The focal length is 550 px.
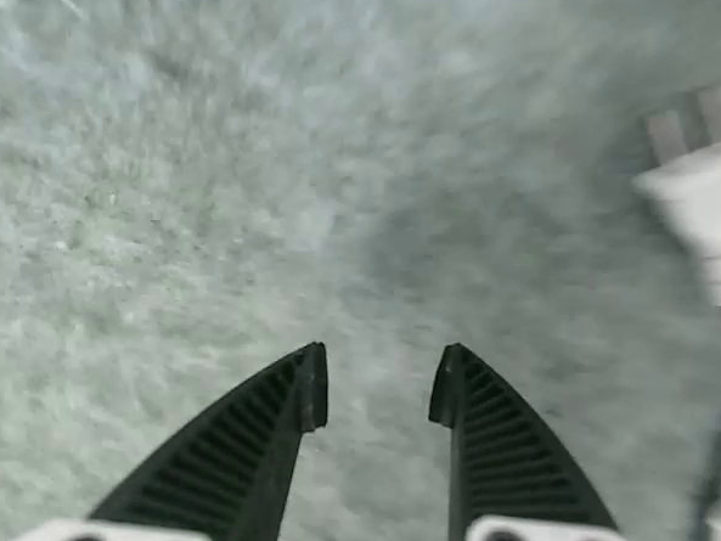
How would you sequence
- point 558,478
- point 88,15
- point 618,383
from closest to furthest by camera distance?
point 558,478 → point 88,15 → point 618,383

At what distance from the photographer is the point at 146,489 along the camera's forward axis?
0.084m

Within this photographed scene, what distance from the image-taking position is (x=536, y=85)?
14.1cm

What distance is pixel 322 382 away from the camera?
12.8 centimetres

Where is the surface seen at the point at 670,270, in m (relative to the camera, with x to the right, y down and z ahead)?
(0.087, 0.000, 0.153)

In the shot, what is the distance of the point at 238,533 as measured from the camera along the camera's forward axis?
3.10 inches

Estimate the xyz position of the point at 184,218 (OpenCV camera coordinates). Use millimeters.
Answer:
(-46, -14, 144)

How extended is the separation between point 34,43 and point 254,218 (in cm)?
6.6

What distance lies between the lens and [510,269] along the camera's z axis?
0.497ft

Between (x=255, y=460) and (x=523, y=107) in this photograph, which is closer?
(x=255, y=460)

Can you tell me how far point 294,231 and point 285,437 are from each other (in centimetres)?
5.9

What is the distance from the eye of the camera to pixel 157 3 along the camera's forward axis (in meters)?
0.133

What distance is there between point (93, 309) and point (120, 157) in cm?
4.2

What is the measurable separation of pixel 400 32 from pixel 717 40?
8.1 centimetres

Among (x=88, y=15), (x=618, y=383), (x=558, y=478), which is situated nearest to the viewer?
(x=558, y=478)

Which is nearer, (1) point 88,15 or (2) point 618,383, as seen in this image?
(1) point 88,15

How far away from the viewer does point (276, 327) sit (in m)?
0.153

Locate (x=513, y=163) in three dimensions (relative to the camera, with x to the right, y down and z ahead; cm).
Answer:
(4.0, -2.8, 14.5)

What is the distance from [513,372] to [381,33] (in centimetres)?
10.0

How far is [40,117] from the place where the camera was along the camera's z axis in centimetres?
13.7

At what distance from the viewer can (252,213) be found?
0.476 ft

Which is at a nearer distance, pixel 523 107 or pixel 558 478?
pixel 558 478
